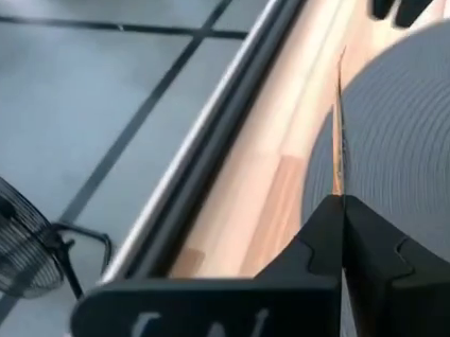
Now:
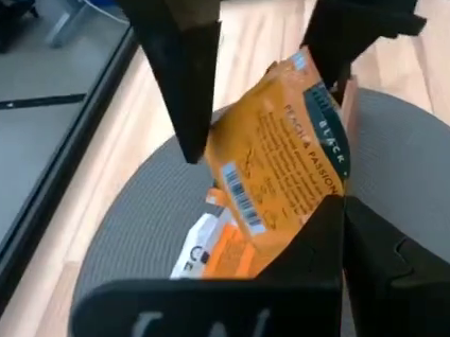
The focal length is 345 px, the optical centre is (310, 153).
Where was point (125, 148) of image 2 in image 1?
[344, 38]
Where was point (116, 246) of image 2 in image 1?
[356, 147]
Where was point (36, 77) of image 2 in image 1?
[145, 6]
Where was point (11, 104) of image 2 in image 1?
[121, 27]
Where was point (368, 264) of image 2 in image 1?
on the gripper
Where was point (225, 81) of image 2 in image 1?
out of view
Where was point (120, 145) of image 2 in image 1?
[335, 34]
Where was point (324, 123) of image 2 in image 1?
moved
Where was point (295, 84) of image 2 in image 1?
moved
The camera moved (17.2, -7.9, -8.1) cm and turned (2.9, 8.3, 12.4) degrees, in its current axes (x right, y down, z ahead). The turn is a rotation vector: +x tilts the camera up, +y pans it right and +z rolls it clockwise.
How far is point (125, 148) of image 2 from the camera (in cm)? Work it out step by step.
In image 1: (344, 38)
Lens distortion: small
With the camera's turn undone = (344, 38) rotated by (-2.9, -8.3, -12.4) degrees = (271, 58)
Disparity in x = 271 - 125 = 146 px
Pixels from centre = 271 - 310 = -39 px
Depth = (focal length × move right - pixels from centre × move ahead) / disparity = (345 × 17.2 - (-39) × (-8.1)) / 146 = (5934 - 315.9) / 146 = 5618.1 / 146 = 38.5 cm
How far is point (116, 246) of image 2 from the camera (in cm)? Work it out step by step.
In image 1: (356, 147)
Lens distortion: small
With the camera's turn undone = (356, 147) rotated by (-2.9, -8.3, -12.4) degrees = (306, 160)
Disparity in x = 306 - 116 = 190 px
Pixels from centre = 306 - 310 = -4 px
Depth = (focal length × move right - pixels from centre × move ahead) / disparity = (345 × 17.2 - (-4) × (-8.1)) / 190 = (5934 - 32.4) / 190 = 5901.6 / 190 = 31.1 cm
